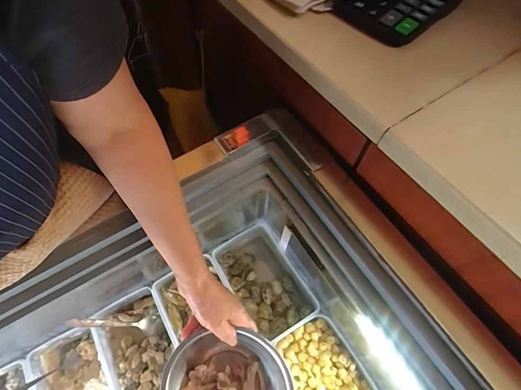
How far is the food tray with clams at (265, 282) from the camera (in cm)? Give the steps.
Edges: (236, 235), (295, 325)
Actual size ≈ 20.2 cm
Apparent size = √((295 - 236)² + (325 - 235)²) = 108 px
Focal length ≈ 310 px
Distance = focal length × actual size / apparent size = 310 × 20.2 / 108 = 58.0 cm
